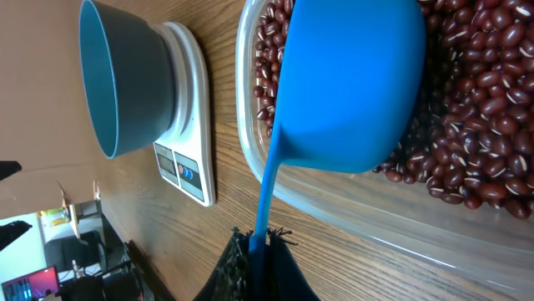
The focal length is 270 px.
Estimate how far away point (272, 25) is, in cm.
13.8
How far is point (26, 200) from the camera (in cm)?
91.0
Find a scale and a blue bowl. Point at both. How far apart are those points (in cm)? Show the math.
Scale: at (182, 147), depth: about 34.4 cm
Blue bowl: at (127, 67), depth: about 24.1 cm
Gap across the image: about 7.4 cm
Depth gap = 34.4 - 24.1 = 10.3 cm
Total distance = sqrt(gap across the image^2 + depth gap^2) = sqrt(7.4^2 + 10.3^2) = 12.7 cm
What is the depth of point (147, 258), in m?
0.64
